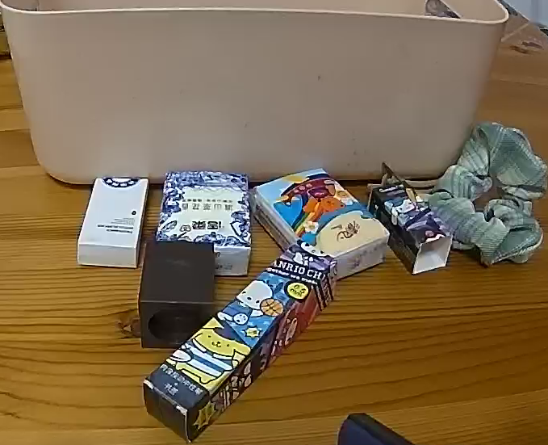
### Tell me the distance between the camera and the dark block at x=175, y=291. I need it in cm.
25.5 cm.

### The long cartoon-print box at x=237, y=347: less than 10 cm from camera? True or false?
False.

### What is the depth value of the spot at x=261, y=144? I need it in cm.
33.7 cm.

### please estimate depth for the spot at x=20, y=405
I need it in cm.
23.5 cm.

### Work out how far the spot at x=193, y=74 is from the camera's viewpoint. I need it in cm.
29.8 cm.

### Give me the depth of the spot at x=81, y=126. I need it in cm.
31.4 cm.

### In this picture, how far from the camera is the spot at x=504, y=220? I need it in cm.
33.9 cm.

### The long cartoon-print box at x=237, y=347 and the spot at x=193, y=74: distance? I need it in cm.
13.9 cm.

